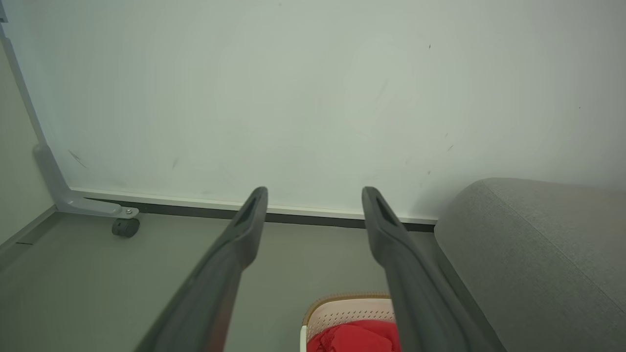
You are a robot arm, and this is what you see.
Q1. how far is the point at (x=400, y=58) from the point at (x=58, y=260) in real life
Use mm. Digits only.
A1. 954

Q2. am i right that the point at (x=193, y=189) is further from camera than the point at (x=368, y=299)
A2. Yes.

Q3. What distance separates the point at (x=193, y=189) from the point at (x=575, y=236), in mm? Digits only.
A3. 899

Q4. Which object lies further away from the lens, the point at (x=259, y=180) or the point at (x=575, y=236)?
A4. point at (x=259, y=180)

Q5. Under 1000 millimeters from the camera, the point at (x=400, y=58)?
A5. Yes.

